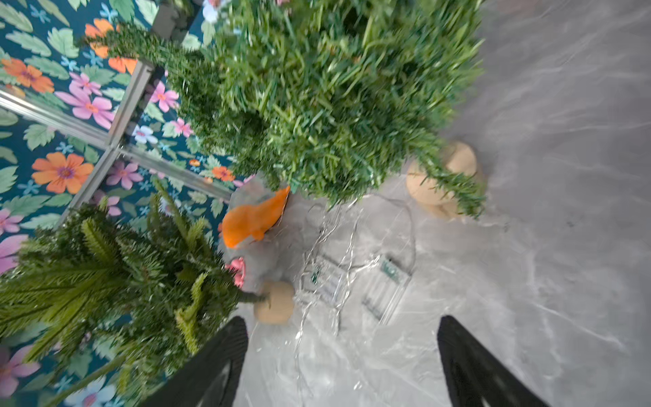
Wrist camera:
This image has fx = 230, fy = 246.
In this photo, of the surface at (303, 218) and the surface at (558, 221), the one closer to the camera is the surface at (558, 221).
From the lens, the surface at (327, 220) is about 50.1 cm away.
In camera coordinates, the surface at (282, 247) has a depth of 57.8 cm.
